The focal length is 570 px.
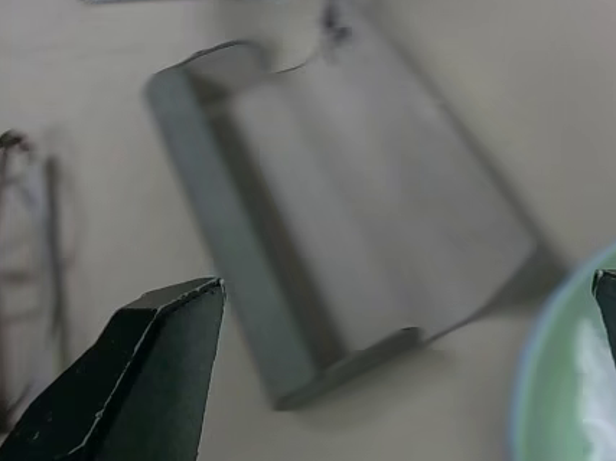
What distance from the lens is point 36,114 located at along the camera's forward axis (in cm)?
28.1

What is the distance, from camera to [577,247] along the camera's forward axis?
0.770ft

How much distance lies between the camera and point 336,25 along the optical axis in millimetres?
292

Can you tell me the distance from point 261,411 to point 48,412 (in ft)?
0.530

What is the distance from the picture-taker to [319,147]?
0.264m

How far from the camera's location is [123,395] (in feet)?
0.216

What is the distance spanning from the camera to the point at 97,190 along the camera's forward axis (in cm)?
26.2

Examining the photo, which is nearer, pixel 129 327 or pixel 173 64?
pixel 129 327

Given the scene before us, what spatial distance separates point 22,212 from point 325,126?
142 mm

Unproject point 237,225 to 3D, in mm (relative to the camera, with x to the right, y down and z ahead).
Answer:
(-29, -2, 236)

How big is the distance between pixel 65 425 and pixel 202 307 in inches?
1.42

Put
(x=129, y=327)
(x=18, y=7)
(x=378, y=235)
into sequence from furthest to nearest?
(x=18, y=7) > (x=378, y=235) > (x=129, y=327)

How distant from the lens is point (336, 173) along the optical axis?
0.258 meters

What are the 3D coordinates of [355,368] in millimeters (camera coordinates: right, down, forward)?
(18, 52, 214)

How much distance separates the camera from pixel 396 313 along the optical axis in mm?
225

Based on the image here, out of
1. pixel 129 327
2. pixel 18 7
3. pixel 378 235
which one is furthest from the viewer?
pixel 18 7

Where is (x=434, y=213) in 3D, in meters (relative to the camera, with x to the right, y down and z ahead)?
(0.055, -0.007, 0.243)

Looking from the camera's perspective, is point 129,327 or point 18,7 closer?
point 129,327

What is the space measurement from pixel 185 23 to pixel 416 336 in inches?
7.87

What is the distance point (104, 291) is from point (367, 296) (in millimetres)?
111

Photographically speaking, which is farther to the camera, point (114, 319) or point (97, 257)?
point (97, 257)

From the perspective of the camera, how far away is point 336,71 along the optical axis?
0.282 m
